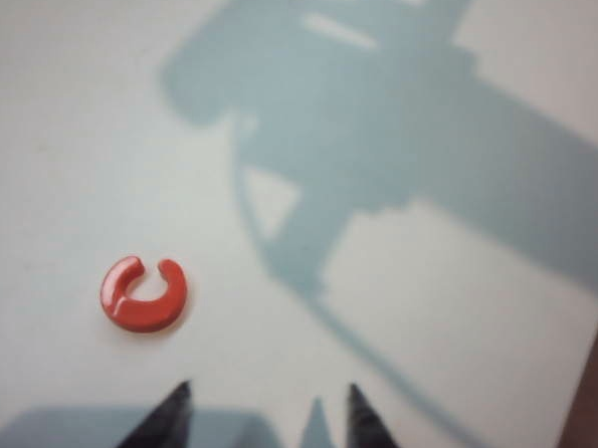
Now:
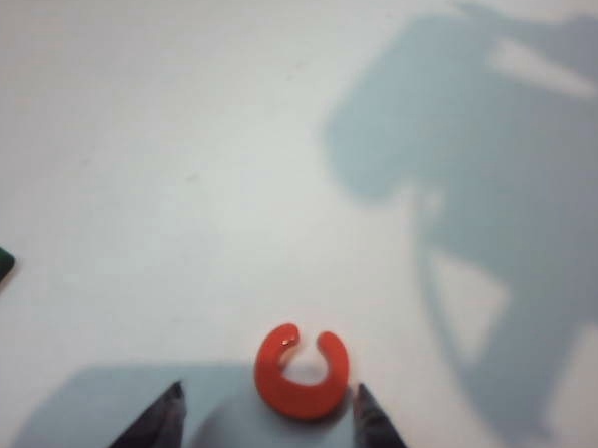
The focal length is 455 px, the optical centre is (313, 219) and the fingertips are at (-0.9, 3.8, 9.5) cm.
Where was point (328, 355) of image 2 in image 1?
[167, 276]
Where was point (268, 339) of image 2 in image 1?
[112, 269]
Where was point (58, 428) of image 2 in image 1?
out of view
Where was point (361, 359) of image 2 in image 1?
[199, 285]
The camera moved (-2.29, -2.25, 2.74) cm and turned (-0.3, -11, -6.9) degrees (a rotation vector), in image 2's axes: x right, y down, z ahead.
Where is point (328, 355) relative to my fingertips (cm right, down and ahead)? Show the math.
In image 1: (167, 276)
Lens distortion: small
Without the rotation = (167, 276) rotated by (0.3, 11, 6.9) degrees = (253, 259)
Disparity in y = 259 - 355 = -96 px
Pixels from centre = 259 - 219 = 40 px
Depth = (focal length * move down - pixels from centre * move ahead) / disparity = (455 * (-2.25) - 40 * 2.74) / (-96) = (-1023.75 - 109.6) / (-96) = -1133.35 / (-96) = 11.8 cm
Right of the camera = (x - centre x) * depth / focal length = (328 - 313) * 11.8 / 455 = 0.4 cm
Down from the camera = (y - centre y) * depth / focal length = (355 - 219) * 11.8 / 455 = 3.5 cm
From the fingertips = (right, down, depth) - fingertips = (0.4, 3.5, 11.8) - (-0.9, 3.8, 9.5) = (1.3, -0.3, 2.3) cm
Between the fingers? no
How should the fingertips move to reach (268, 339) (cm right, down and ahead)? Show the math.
In image 1: (112, 269)
Lens distortion: small
Without the rotation = (112, 269) rotated by (0.3, 11, 6.9) degrees = (205, 246)
Disparity in y = 246 - 339 = -93 px
Pixels from centre = 246 - 219 = 27 px
Depth = (focal length * move down - pixels from centre * move ahead) / disparity = (455 * (-2.25) - 27 * 2.74) / (-93) = (-1023.75 - 73.98) / (-93) = -1097.73 / (-93) = 11.8 cm
Right of the camera = (x - centre x) * depth / focal length = (268 - 313) * 11.8 / 455 = -1.2 cm
Down from the camera = (y - centre y) * depth / focal length = (339 - 219) * 11.8 / 455 = 3.1 cm
From the fingertips = (right, down, depth) - fingertips = (-1.2, 3.1, 11.8) - (-0.9, 3.8, 9.5) = (-0.3, -0.7, 2.3) cm
Between the fingers? no
